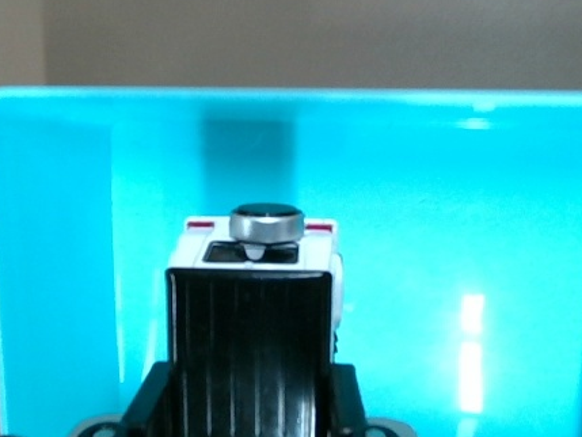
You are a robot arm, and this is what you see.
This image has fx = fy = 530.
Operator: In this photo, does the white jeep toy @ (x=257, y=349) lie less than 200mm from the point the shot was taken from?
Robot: Yes
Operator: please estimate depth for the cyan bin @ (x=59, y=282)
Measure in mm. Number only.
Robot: 284
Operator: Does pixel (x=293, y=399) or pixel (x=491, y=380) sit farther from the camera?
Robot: pixel (x=491, y=380)
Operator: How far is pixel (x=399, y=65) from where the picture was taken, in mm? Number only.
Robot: 291
